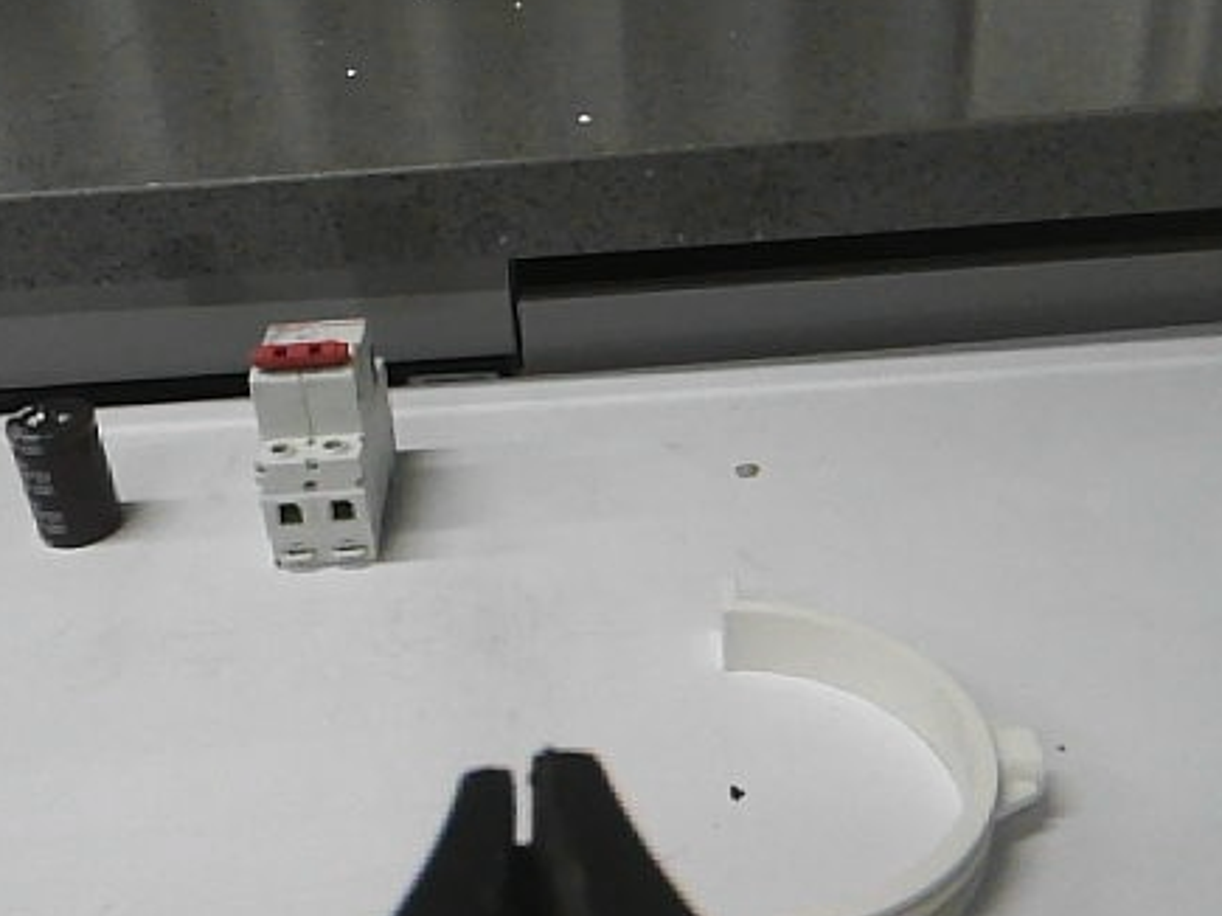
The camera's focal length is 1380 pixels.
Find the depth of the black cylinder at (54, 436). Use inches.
18.8 in
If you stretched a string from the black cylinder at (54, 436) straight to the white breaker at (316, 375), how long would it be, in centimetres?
9.8 cm
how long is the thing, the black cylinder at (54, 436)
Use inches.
2.0 in
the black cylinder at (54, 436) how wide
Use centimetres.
2.8 cm
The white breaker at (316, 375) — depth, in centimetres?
45.1 cm
